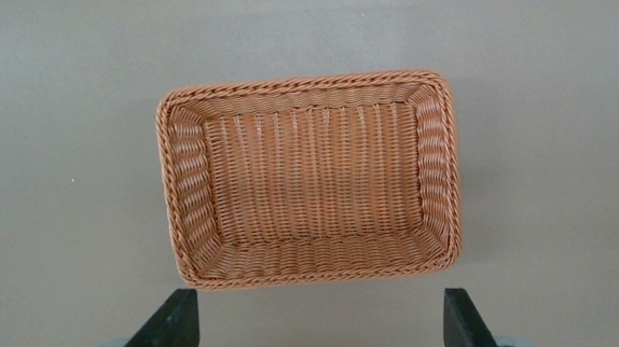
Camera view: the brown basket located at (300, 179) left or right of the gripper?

left

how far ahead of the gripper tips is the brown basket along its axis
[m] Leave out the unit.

0.377

